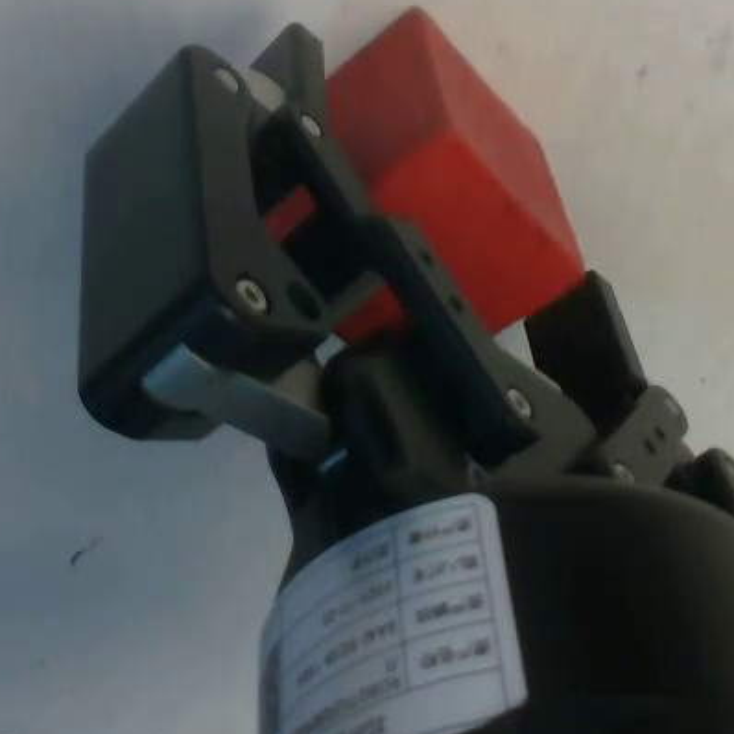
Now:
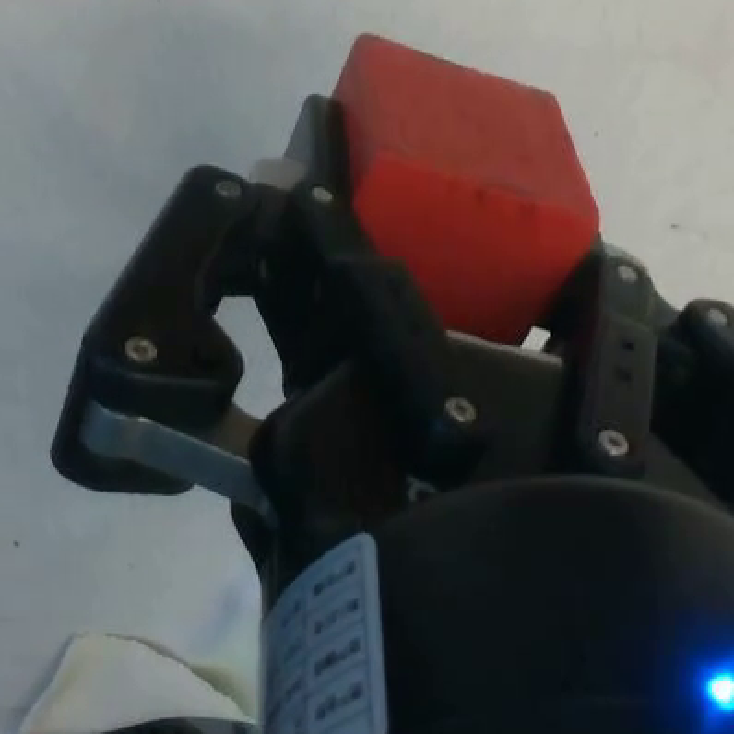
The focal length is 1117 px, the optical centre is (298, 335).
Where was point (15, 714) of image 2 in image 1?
out of view
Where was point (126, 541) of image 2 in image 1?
out of view
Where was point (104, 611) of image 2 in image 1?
out of view
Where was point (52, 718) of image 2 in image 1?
out of view
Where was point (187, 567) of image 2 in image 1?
out of view
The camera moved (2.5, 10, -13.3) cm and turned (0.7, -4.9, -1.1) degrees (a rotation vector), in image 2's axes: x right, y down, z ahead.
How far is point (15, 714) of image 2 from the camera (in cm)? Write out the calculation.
In image 1: out of view, so can't triangulate
Depth ≈ 74.8 cm
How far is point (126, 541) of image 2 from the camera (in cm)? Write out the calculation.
In image 1: out of view, so can't triangulate
Depth ≈ 62.7 cm
